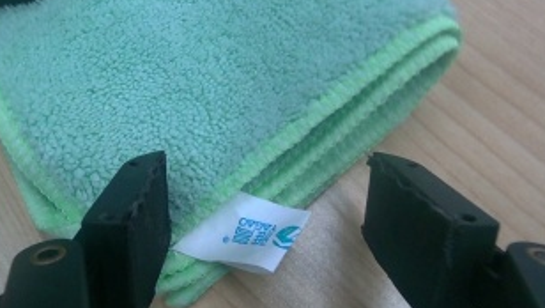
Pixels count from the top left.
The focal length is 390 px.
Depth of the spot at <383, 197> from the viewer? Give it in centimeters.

8.8 cm.

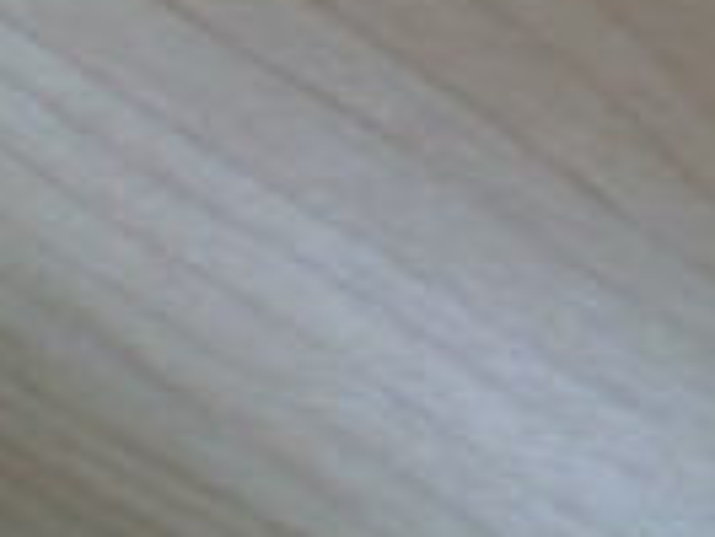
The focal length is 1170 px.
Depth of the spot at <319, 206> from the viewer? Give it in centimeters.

10.7 cm.

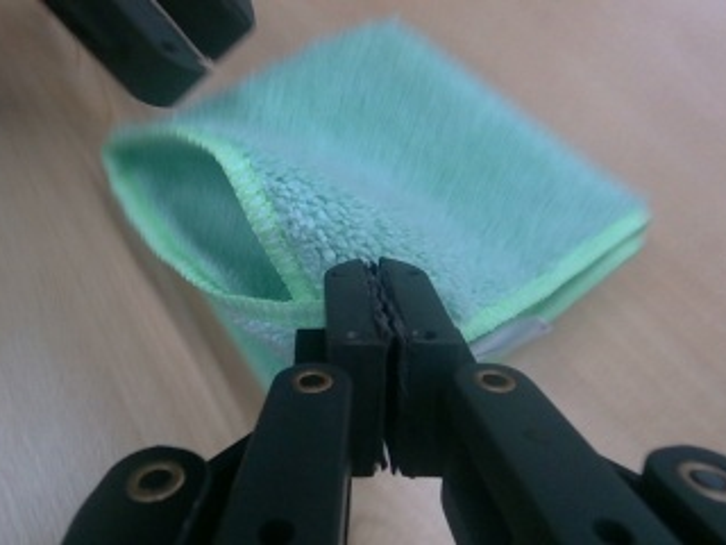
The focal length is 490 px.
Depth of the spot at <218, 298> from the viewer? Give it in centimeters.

12.5 cm.

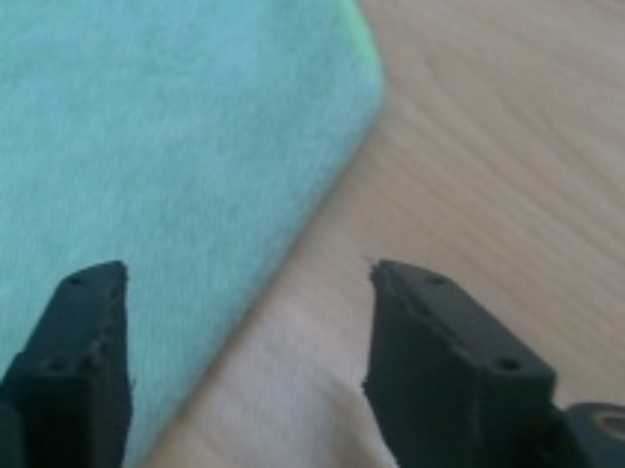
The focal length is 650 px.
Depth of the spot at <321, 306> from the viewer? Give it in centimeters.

13.9 cm.

